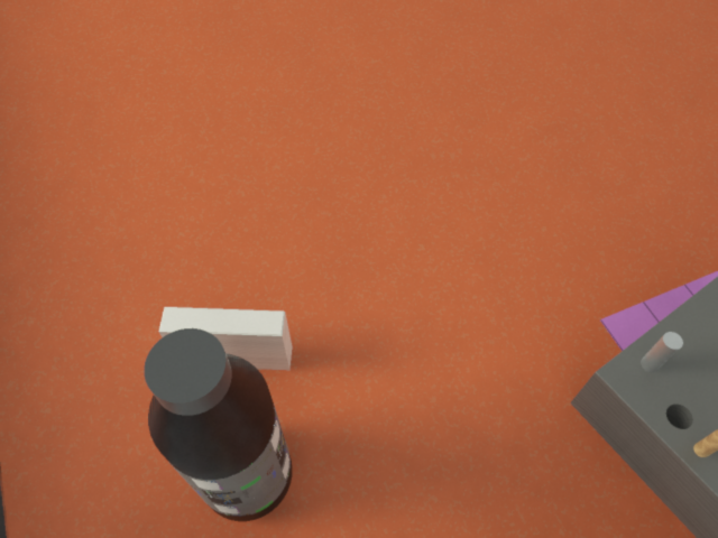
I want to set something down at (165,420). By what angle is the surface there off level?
66°
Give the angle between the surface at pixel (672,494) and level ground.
90°
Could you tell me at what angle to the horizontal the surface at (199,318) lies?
0°
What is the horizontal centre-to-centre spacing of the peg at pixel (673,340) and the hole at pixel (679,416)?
3.1 cm
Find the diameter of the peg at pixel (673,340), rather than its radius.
1.0 cm
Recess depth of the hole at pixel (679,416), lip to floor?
1.6 cm
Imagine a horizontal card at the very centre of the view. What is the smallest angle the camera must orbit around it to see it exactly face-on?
32°
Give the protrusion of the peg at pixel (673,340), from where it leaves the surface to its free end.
3.0 cm
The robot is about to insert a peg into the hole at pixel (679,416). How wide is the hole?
1.4 cm
